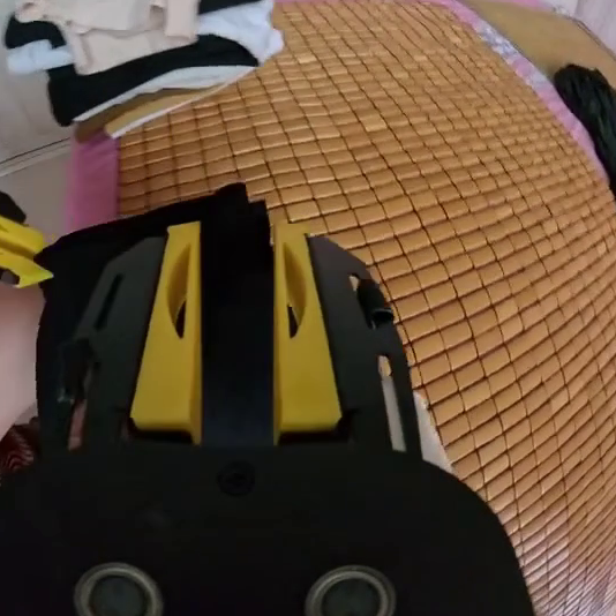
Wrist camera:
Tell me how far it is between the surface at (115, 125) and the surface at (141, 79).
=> 9.1 cm
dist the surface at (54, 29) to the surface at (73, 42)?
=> 4.3 cm
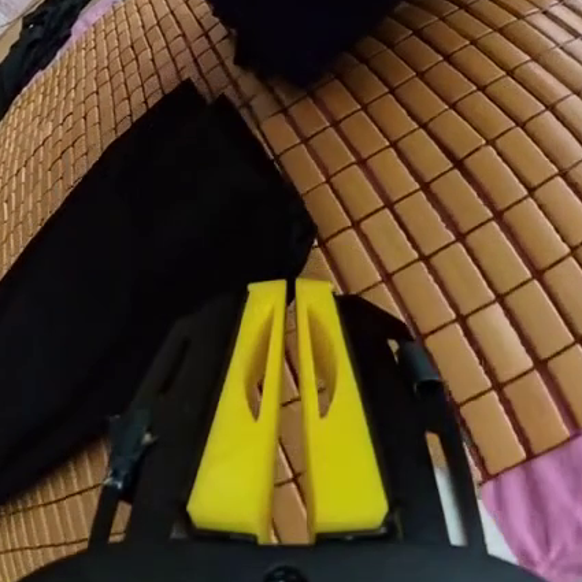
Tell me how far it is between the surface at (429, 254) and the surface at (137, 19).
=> 55.5 cm
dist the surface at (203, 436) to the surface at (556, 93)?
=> 26.4 cm
